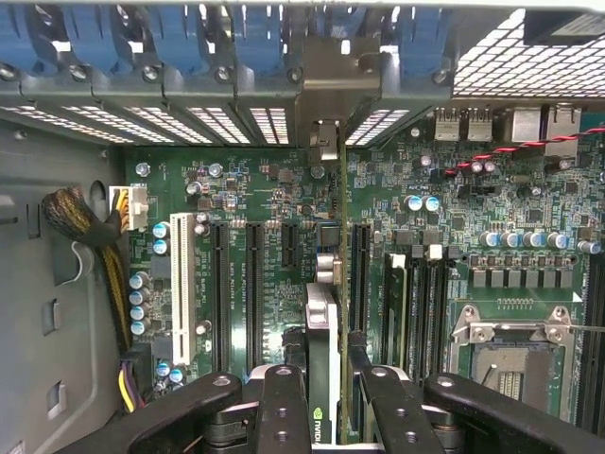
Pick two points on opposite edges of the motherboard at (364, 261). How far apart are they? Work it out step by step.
Real span ≈ 27.3 cm
Edge pixels: (130, 246), (588, 276)
Apparent span = sqrt((588 - 130)^2 + (276 - 246)^2) = 459 px
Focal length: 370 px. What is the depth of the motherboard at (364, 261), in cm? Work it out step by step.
Distance = focal length * real span / apparent span = 370 * 27.3 / 459 = 22.0 cm
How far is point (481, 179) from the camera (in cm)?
21.4
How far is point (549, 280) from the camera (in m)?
0.216
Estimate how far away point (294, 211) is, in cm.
21.6
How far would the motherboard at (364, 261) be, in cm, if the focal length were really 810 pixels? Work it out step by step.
Distance = focal length * real span / apparent span = 810 * 27.3 / 459 = 48.2 cm
